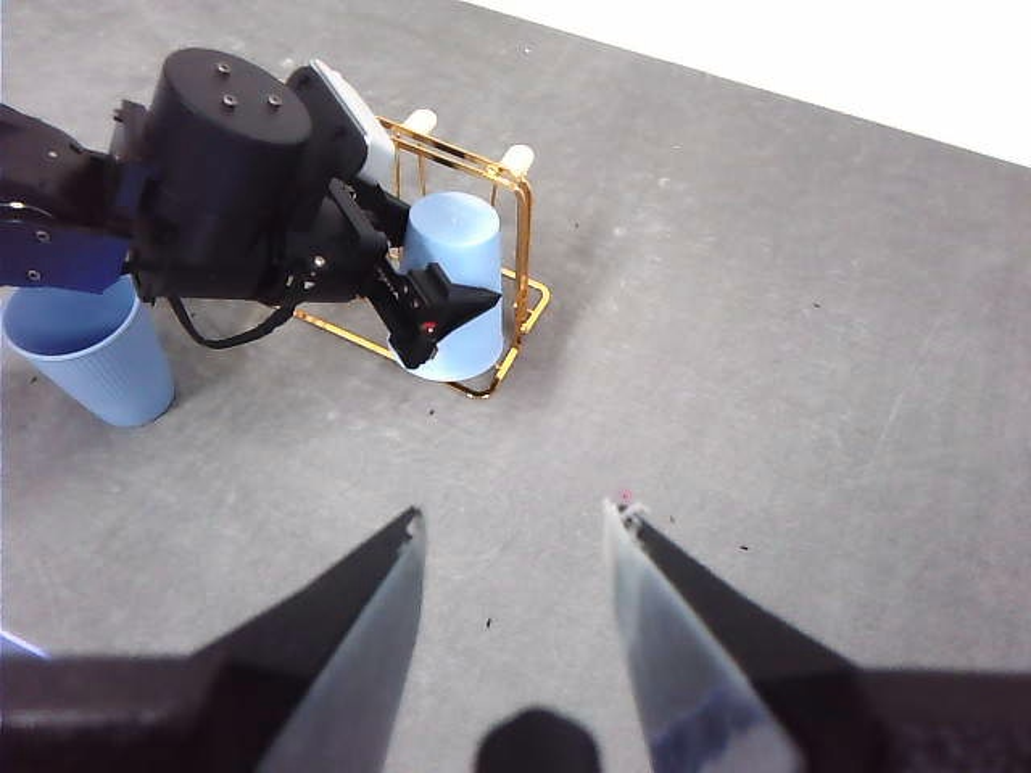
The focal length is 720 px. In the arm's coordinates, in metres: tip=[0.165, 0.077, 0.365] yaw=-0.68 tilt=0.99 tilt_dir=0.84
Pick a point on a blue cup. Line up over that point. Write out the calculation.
Blue cup: at (123, 385)
Going straight down, the gripper lands: below the picture
Error right in the picture ≈ -0.242 m
Error up in the picture ≈ 0.222 m
Picture right, in the arm's axes = (cos(yaw), sin(yaw)) = (cos(-0.68), sin(-0.68)) = (0.778, -0.629)
Picture up, in the arm's axes = (-sin(yaw), cos(yaw)) = (0.629, 0.778)
Move = error right × picture right + error up × picture up = -0.242 × (0.778, -0.629) + 0.222 × (0.629, 0.778) = (-0.049, 0.325) m
New position = tip + move = (0.165, 0.077) + (-0.049, 0.325) = (0.116, 0.402) m
Length of the move = √((-0.049)² + 0.325²) = 0.329 m
Lined up to begin with (within 0.02 m)? 0.329 ≥ 0.02, so no
